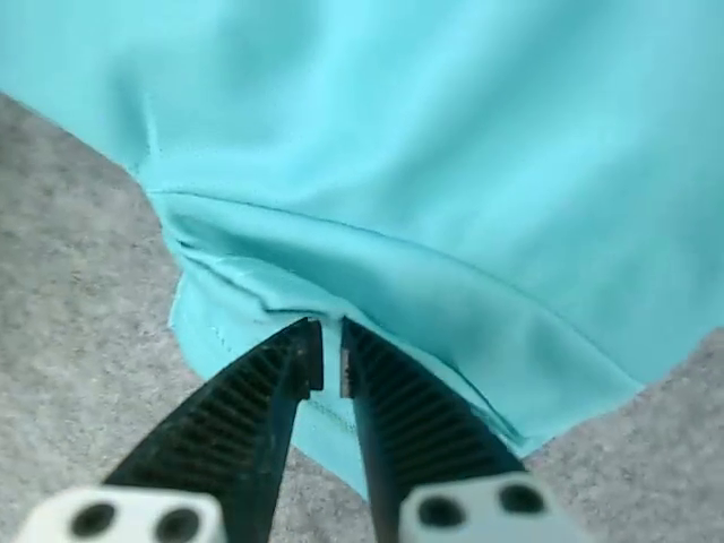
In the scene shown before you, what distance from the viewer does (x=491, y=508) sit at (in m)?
0.074

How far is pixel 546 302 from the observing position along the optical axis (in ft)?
0.450

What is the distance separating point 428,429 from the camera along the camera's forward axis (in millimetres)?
93

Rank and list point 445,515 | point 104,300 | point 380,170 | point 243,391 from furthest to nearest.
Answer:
point 104,300 → point 380,170 → point 243,391 → point 445,515

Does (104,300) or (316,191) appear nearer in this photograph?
(316,191)

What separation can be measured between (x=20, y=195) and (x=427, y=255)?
0.109 meters

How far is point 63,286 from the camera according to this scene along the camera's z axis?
0.148 metres

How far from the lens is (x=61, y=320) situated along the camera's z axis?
0.152m

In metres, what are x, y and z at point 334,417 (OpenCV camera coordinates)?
(-0.007, 0.047, 0.158)

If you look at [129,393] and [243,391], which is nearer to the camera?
[243,391]

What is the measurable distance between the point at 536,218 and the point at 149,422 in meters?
0.133

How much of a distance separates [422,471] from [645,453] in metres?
0.125

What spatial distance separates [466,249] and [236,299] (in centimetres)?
6.2

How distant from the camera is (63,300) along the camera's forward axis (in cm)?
14.9

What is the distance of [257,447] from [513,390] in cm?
8.6

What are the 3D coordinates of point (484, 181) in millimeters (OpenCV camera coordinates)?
(32, -21, 126)

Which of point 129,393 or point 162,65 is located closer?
point 162,65

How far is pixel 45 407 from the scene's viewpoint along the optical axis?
164 mm

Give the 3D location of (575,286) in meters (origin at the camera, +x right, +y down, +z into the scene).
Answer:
(0.058, 0.006, 0.135)

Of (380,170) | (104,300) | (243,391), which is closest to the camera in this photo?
(243,391)

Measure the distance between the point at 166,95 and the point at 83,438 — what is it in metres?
0.116

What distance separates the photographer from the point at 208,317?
146 mm

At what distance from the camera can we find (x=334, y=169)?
0.125 metres
